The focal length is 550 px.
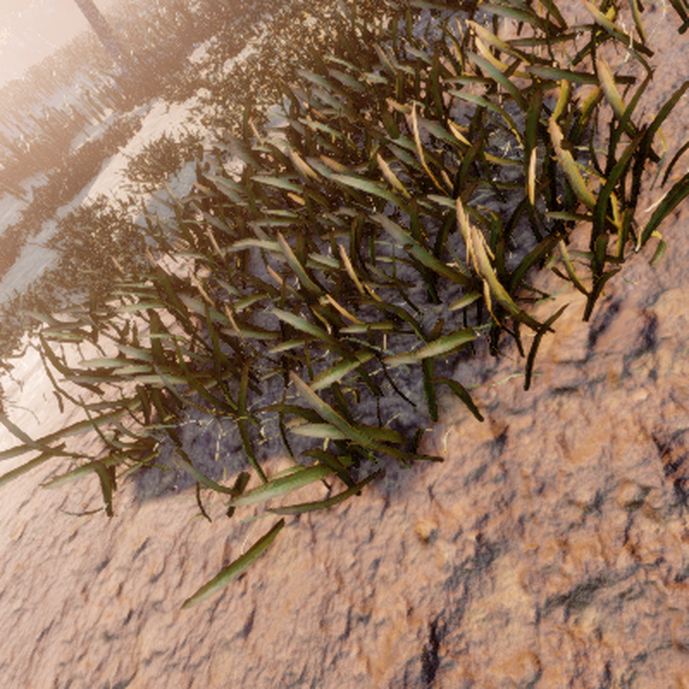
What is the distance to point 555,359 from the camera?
2.69 m

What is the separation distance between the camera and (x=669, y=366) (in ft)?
7.41

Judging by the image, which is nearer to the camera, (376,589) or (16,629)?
(376,589)

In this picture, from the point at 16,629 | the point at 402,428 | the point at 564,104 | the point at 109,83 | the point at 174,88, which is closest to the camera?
the point at 402,428

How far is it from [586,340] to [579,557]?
3.34ft

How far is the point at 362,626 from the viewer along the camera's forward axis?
2649 mm

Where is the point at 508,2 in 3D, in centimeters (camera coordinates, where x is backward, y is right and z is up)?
(-450, 148, 308)

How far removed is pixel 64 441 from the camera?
591cm

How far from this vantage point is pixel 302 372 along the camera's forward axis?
410 cm

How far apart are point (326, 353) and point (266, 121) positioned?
590 centimetres

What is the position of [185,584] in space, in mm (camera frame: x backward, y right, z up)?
(-3622, -899, -1396)

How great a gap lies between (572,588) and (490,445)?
0.75 metres

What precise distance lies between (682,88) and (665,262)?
33.5 inches

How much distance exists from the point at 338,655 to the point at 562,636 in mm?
1059

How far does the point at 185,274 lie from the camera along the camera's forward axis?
679 cm

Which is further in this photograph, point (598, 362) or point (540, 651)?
point (598, 362)

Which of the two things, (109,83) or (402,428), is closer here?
(402,428)

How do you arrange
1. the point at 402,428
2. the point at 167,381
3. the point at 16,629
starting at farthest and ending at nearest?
1. the point at 16,629
2. the point at 167,381
3. the point at 402,428

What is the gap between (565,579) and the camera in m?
2.13

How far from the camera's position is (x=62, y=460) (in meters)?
5.77

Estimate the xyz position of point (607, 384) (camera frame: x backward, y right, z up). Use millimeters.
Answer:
(-2421, 1219, -185)

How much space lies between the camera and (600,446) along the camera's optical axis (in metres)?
2.30

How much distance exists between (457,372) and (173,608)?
215 cm
